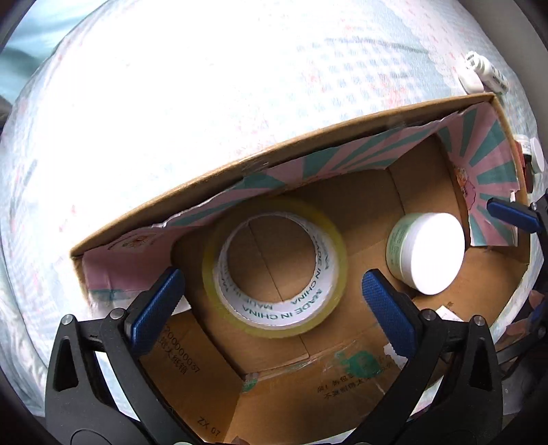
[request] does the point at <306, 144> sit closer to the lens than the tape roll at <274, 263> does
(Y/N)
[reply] Y
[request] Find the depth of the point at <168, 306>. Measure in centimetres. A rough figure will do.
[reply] Somewhere near 9 cm.
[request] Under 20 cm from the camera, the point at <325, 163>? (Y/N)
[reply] Y
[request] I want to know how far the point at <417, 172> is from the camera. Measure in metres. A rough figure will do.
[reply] About 0.17 m.
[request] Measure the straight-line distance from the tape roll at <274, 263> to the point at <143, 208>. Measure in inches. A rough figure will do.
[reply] I get 5 in.
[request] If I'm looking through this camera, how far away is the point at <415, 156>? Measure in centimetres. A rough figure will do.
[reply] Approximately 17 cm.
